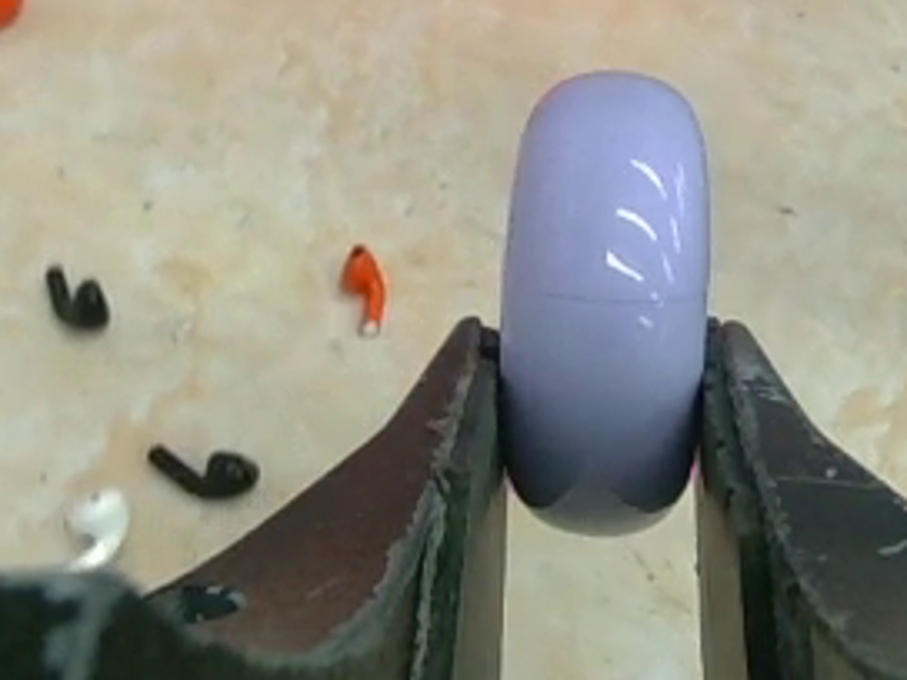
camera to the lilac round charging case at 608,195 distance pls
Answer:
Depth: 12.3 centimetres.
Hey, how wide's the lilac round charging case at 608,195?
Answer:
Just about 1.9 centimetres.
